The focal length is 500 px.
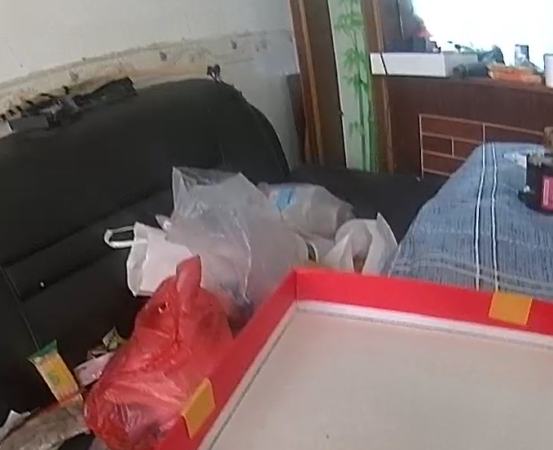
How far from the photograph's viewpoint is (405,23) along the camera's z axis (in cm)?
142.3

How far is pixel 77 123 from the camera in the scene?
41.40 inches

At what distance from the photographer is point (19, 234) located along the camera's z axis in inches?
34.05

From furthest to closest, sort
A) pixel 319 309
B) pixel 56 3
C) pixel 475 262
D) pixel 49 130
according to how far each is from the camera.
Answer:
pixel 56 3 → pixel 49 130 → pixel 475 262 → pixel 319 309

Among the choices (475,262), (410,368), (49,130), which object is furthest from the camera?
(49,130)

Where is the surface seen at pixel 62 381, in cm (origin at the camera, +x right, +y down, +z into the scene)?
(-38.3, 26.3, 80.6)

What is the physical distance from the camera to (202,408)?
7.69 inches

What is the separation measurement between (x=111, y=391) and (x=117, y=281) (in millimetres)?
399

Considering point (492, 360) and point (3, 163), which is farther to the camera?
point (3, 163)

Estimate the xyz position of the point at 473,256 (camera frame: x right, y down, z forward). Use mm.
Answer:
(159, 18, 387)

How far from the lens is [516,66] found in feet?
3.77

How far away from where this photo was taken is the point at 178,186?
2.816 ft

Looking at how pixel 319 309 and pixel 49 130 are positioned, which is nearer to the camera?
pixel 319 309

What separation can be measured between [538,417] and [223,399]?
154 mm

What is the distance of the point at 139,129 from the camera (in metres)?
1.13

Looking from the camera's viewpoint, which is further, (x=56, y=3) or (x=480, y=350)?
(x=56, y=3)

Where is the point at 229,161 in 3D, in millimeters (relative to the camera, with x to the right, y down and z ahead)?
(-118, -165, 1292)

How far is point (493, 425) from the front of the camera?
0.20 m

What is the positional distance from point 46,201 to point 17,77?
0.40 m

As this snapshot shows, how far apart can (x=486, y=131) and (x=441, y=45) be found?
32.2cm

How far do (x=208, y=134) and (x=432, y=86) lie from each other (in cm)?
59.1

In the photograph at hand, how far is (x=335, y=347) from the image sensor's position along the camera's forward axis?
27.0 cm

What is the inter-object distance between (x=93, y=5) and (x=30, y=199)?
636mm
